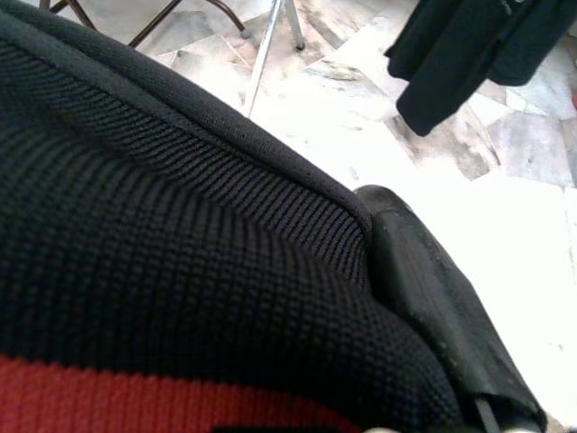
1. At what distance from the camera does the point at (196, 49) appear in centimetres? Roughly is fine.
116
2. The point at (519, 162) — depth in centimetres? Roughly is fine.
108
3. Next, the distance between the point at (546, 367) and the point at (133, 376). (Unit: centimetres) Roughly is fine.
98
4. The point at (133, 376) is how far from the camera in centimetres? Roughly is fine.
6
5. Depth to the point at (73, 84), please. (Unit: centimetres) Roughly is fine.
7
